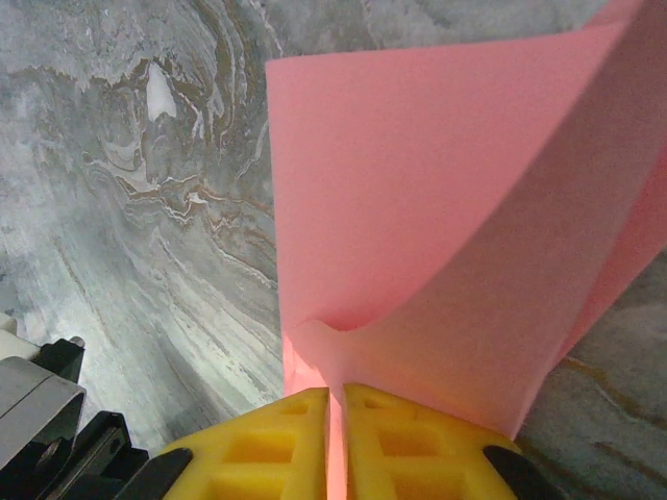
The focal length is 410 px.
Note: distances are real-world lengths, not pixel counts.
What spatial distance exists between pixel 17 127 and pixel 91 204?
166mm

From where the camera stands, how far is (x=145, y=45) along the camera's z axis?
0.132 meters

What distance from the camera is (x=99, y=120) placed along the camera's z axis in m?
0.177

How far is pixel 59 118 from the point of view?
0.728 ft

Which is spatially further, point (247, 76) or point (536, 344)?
point (247, 76)

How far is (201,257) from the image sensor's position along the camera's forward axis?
0.442 feet

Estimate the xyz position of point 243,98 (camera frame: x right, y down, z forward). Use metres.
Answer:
(-0.023, -0.038, 0.101)

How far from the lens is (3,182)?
42.5 centimetres

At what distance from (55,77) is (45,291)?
250mm

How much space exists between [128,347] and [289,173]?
0.574 feet

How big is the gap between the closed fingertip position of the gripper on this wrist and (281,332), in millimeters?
26

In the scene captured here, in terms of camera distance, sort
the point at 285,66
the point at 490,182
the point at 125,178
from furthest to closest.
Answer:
the point at 125,178, the point at 285,66, the point at 490,182

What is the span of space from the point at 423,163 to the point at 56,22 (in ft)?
0.698

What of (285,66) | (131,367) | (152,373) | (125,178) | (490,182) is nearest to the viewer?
(490,182)

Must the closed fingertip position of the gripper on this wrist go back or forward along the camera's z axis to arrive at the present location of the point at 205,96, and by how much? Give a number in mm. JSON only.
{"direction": "forward", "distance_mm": 19}

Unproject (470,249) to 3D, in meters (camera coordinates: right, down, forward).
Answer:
(0.021, 0.000, 0.064)

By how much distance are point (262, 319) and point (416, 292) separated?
5.7 centimetres

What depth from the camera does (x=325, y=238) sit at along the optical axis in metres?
0.088

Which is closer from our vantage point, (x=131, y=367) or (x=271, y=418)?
(x=271, y=418)

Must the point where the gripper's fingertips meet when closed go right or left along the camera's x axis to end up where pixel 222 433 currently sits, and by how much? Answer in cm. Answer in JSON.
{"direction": "left", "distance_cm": 2.0}

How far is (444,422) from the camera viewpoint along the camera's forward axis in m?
0.071

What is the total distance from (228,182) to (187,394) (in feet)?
0.342

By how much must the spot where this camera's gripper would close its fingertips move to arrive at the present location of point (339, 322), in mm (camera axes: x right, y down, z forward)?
(0, -19, -2)

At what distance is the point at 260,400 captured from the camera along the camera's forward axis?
5.01 inches

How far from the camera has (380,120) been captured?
7.2 cm

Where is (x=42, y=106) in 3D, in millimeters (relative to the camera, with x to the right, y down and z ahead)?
(-178, -87, 244)

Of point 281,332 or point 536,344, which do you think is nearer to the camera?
point 536,344
